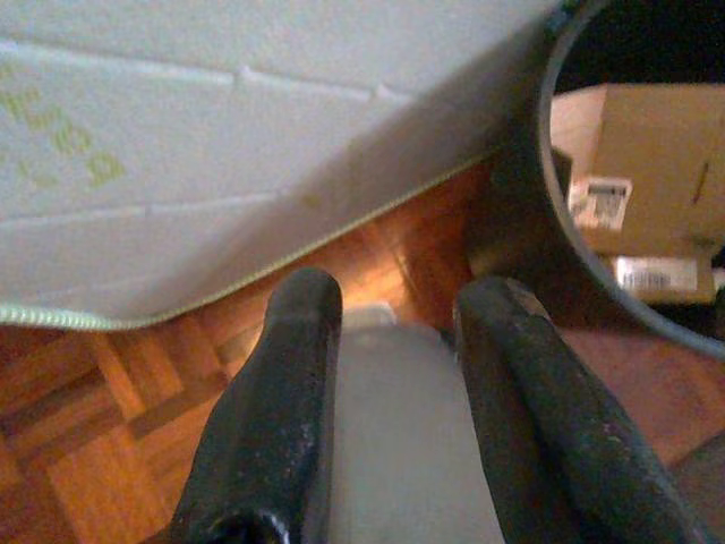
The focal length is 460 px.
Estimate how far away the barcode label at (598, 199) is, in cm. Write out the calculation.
Physical size: about 4.9 cm
Opposite edges: (596, 227), (601, 177)
Size in the image = sqrt((601 - 596)^2 + (227 - 177)^2) = 50 px
Depth = focal length * physical size / size in the image = 460 * 4.9 / 50 = 45.1 cm
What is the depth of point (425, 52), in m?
0.272
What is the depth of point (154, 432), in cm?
51.9
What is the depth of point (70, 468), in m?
0.510
